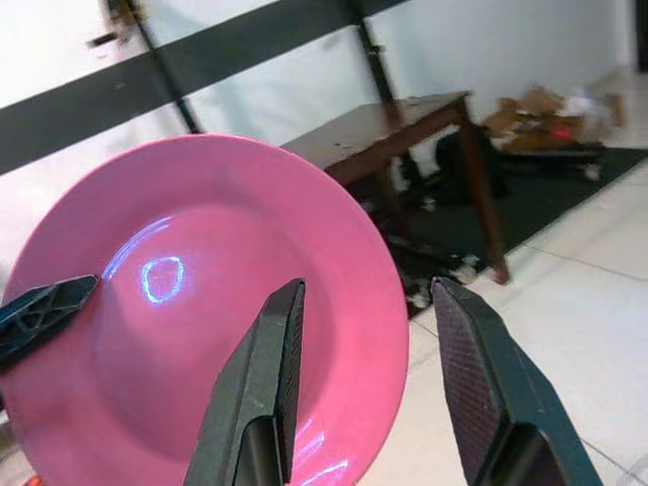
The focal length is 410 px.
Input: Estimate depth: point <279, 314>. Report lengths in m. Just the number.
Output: 0.087
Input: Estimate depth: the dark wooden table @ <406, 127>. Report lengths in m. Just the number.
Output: 1.023
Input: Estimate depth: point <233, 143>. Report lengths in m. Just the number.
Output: 0.175
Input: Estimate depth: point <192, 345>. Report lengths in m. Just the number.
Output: 0.185
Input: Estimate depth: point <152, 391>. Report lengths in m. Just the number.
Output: 0.183
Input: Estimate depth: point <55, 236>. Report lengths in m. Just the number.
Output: 0.184
